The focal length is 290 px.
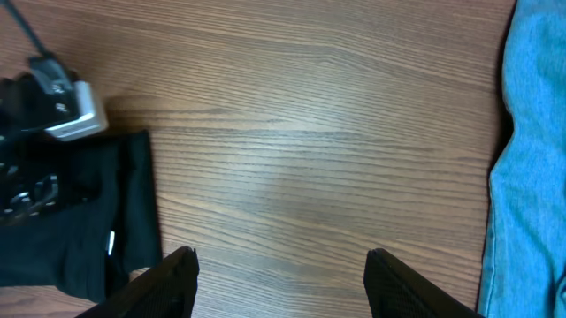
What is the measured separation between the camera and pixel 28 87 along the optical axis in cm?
25.1

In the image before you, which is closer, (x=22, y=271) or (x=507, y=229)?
(x=507, y=229)

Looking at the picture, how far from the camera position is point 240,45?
36.2 centimetres

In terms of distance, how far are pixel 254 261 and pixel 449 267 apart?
241 mm

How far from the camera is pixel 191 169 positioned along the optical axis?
0.362 m

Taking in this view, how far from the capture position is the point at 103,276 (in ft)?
1.157

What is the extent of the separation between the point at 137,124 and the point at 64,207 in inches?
4.89

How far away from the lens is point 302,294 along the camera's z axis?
0.356 m

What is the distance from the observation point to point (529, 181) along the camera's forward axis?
335mm

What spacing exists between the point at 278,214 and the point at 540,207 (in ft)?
1.009

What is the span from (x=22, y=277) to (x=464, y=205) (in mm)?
564

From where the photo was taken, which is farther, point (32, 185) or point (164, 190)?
point (164, 190)

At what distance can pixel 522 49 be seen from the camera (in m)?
0.332

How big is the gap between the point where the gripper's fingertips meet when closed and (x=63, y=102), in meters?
0.252

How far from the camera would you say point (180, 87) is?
364mm

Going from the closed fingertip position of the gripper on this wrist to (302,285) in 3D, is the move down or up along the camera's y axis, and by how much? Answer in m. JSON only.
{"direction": "down", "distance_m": 0.124}

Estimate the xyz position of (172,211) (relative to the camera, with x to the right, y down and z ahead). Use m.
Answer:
(-0.137, 0.068, 0.362)

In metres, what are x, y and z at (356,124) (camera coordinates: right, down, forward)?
(0.095, -0.042, 0.357)

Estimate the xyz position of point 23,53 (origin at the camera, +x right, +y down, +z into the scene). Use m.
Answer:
(-0.334, -0.136, 0.370)

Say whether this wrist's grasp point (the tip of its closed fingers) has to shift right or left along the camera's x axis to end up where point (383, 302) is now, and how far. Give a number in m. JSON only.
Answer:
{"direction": "right", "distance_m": 0.030}

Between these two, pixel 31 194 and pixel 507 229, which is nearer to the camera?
pixel 31 194

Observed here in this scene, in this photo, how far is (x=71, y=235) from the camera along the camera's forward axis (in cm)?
36.1

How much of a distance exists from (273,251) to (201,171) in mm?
135

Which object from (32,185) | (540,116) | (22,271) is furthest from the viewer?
(22,271)

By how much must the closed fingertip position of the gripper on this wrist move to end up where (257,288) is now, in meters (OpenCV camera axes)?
(-0.028, 0.128, 0.263)

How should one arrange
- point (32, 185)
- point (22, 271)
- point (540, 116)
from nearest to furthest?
point (32, 185)
point (540, 116)
point (22, 271)

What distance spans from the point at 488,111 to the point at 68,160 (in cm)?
52.0
